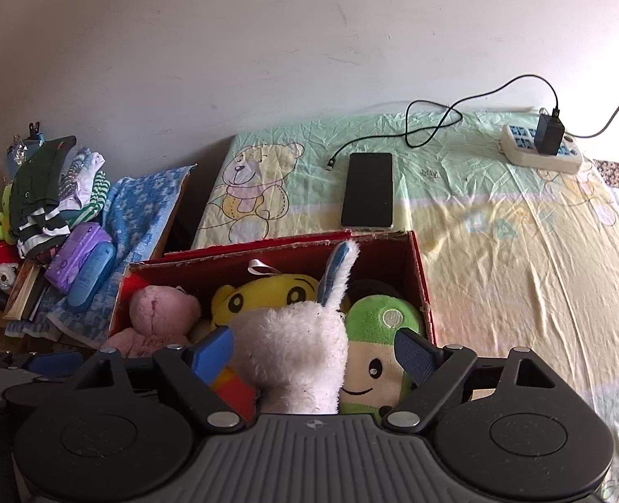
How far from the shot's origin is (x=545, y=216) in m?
0.367

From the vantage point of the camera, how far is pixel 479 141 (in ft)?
1.577

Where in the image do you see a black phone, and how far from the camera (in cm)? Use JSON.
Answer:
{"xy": [368, 189], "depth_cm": 44.6}

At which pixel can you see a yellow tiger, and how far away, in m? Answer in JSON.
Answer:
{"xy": [269, 294], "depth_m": 0.253}

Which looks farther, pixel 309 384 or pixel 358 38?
pixel 358 38

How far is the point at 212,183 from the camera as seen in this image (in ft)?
2.511

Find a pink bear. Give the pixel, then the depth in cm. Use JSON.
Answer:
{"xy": [158, 312], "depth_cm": 24.4}

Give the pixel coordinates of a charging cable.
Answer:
[436,127]

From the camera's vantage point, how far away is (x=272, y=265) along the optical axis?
0.928 ft

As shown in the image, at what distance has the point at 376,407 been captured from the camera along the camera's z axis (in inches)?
7.32

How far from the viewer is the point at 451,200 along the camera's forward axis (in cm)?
41.8

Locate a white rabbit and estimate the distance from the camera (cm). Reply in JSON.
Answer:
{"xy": [294, 349], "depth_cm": 16.3}

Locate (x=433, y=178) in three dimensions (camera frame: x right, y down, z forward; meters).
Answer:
(0.195, -0.115, 0.450)

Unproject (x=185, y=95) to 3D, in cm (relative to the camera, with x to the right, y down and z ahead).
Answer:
(-26.5, -33.1, 55.6)

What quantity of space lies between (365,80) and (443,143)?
0.632 feet

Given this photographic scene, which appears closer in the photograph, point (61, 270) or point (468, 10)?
point (468, 10)

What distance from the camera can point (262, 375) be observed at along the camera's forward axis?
0.524 feet

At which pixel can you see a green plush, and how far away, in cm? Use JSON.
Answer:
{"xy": [380, 349], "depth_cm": 19.3}

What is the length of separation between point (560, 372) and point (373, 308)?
26.8 centimetres

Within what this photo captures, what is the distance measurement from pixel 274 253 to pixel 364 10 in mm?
457

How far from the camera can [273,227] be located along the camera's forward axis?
0.452 m

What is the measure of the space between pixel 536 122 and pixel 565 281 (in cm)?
38.4

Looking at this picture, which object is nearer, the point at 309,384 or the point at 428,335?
the point at 309,384
